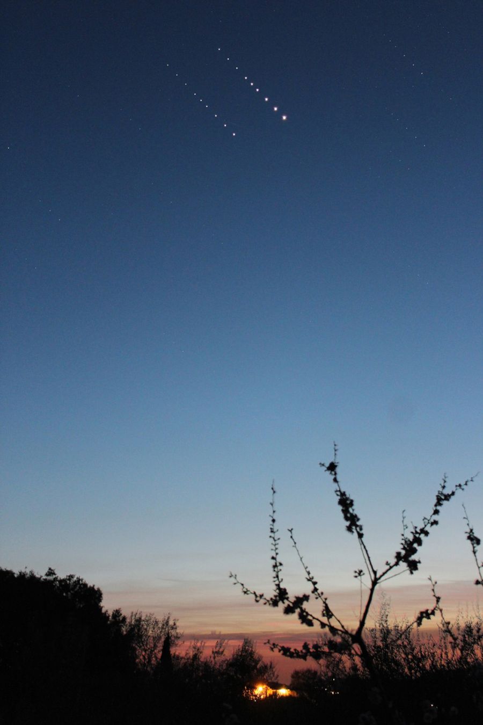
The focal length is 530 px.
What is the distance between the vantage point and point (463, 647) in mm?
8391

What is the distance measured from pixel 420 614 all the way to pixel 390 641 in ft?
10.8

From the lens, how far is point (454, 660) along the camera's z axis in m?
9.02

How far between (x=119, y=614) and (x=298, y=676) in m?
42.7

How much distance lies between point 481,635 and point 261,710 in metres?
11.2

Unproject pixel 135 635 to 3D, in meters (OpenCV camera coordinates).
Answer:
(-7.09, 18.21, 35.66)

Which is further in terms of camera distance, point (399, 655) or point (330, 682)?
point (330, 682)

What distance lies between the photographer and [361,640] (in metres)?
5.48

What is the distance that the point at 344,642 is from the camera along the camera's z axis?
575cm

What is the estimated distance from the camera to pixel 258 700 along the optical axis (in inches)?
750

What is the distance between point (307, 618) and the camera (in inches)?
228

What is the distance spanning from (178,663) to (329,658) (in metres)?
21.2

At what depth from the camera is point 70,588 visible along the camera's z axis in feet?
112

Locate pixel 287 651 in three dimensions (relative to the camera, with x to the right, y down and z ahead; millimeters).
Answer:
(540, 3357, 6207)

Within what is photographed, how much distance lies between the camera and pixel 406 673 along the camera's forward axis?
370 inches

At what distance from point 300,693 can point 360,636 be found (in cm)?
876

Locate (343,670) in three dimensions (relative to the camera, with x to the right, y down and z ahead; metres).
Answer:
(1.93, 5.83, 10.10)

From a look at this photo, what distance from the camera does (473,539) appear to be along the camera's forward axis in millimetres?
7539

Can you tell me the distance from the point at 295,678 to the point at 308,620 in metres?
71.8
